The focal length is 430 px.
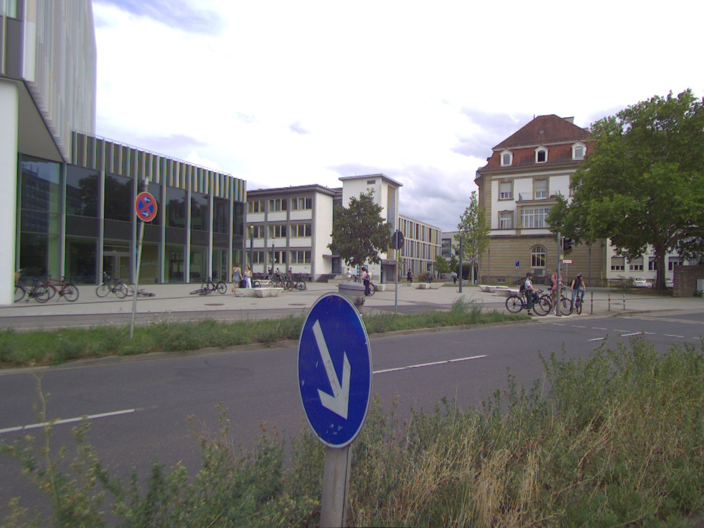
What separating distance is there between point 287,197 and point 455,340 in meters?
47.3

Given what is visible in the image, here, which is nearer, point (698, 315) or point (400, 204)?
point (698, 315)

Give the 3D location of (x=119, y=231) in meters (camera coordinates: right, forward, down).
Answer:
(-17.15, 33.10, -2.33)

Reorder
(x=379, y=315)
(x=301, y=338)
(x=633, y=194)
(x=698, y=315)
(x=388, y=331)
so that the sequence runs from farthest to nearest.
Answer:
(x=633, y=194) → (x=698, y=315) → (x=379, y=315) → (x=388, y=331) → (x=301, y=338)

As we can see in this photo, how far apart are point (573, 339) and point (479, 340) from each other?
2264 millimetres

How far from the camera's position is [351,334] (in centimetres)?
1088

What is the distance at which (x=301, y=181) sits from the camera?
52662 millimetres

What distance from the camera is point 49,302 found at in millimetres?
16276

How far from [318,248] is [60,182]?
2883cm

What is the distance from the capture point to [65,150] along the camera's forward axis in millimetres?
28313

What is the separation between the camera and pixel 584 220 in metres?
38.6

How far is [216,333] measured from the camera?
934 centimetres

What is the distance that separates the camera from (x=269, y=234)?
184 feet

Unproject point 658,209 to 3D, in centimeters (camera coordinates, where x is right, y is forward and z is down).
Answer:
(2292, 3130, -394)

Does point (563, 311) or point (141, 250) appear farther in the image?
point (141, 250)

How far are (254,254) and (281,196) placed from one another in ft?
28.5

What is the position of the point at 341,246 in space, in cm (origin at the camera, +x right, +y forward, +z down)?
(-59, 2449, -94)

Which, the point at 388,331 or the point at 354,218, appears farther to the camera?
the point at 354,218

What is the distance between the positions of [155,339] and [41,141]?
23.0 meters

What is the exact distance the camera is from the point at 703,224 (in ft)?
105

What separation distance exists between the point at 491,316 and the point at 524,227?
4292 cm

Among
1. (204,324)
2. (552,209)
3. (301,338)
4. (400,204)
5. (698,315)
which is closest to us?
(204,324)

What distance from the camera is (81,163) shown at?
30.6 metres
